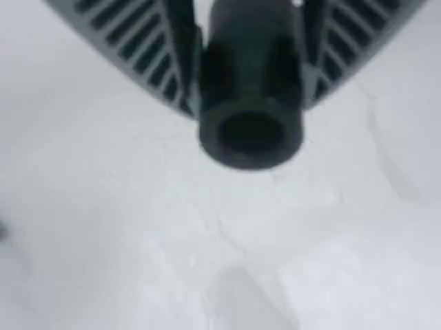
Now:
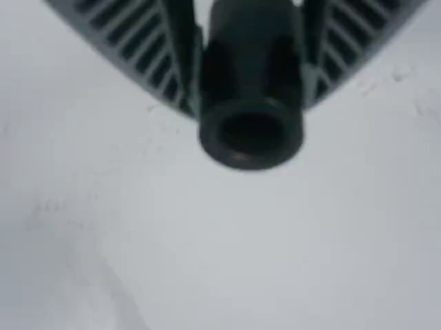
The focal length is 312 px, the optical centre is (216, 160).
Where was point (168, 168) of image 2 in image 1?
[125, 196]
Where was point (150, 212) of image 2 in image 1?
[110, 239]
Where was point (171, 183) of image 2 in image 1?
[129, 211]
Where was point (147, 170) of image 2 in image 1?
[102, 199]
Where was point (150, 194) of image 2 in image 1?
[109, 222]
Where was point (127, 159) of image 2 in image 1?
[81, 187]
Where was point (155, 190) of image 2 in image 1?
[113, 218]
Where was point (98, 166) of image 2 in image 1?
[52, 195]
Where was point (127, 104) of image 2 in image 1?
[74, 133]
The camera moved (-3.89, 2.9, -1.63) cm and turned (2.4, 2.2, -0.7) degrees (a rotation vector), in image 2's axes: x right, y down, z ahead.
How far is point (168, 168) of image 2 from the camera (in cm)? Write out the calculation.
In image 1: (125, 196)
Lens distortion: small
Corrected for the turn = (125, 196) rotated by (-2.4, -2.2, 0.7) degrees = (111, 209)
Shift in x = 111 - 168 = -57 px
Pixels from centre = 111 - 216 = -105 px
Depth = (focal length · move right - pixels from centre · move ahead) / shift = (312 · (-3.89) - (-105) · (-1.63)) / (-57) = (-1213.68 - 171.15) / (-57) = -1384.83 / (-57) = 24.3 cm
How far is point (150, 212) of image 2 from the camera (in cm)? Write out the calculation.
In image 1: (110, 239)
Lens distortion: small
Corrected for the turn = (110, 239) rotated by (-2.4, -2.2, 0.7) degrees = (94, 253)
Shift in x = 94 - 150 = -56 px
Pixels from centre = 94 - 216 = -122 px
Depth = (focal length · move right - pixels from centre · move ahead) / shift = (312 · (-3.89) - (-122) · (-1.63)) / (-56) = (-1213.68 - 198.86) / (-56) = -1412.54 / (-56) = 25.2 cm
